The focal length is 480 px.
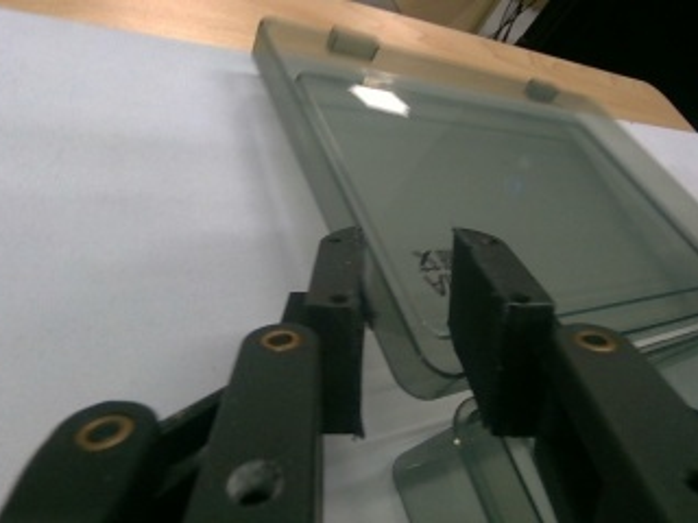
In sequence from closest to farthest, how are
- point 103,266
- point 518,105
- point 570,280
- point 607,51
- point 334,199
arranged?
point 103,266 < point 334,199 < point 570,280 < point 518,105 < point 607,51

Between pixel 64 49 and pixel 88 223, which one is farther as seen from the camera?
pixel 64 49

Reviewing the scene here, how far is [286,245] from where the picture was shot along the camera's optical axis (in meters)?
0.139

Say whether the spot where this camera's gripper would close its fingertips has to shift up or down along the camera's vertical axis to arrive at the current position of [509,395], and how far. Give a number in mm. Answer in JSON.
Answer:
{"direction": "down", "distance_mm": 18}

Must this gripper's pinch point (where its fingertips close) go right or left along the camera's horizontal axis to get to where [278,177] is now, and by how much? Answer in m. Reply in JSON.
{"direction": "left", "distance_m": 0.035}

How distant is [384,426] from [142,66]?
0.441 feet

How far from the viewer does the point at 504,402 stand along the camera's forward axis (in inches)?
2.82

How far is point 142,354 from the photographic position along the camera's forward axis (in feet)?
0.346

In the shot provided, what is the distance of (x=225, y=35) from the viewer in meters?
0.220

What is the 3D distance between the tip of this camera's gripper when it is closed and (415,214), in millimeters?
61

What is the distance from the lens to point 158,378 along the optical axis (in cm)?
10.4

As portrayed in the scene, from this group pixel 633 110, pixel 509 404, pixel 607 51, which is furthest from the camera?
pixel 607 51

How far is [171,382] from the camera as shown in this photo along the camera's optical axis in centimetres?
10.4

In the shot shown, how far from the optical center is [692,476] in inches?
1.64

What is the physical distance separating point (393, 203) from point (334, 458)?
0.293 feet

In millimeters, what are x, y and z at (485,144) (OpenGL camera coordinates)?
(64, 55, -220)

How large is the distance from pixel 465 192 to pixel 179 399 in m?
0.134

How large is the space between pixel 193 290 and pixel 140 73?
0.081 m

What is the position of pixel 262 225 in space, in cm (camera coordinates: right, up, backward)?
(-2.5, 1.1, -13.9)

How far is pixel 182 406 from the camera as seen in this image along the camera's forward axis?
0.103 metres

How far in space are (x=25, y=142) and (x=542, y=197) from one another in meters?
0.196

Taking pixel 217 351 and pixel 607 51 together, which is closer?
pixel 217 351

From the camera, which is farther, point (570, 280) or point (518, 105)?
point (518, 105)

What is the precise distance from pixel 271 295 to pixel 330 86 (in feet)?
0.343

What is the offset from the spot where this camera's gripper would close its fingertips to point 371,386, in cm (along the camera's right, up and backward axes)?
(-0.6, -3.1, -1.3)

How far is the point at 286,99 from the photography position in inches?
6.26

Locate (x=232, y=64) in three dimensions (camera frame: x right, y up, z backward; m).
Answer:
(-0.043, 0.072, -0.174)
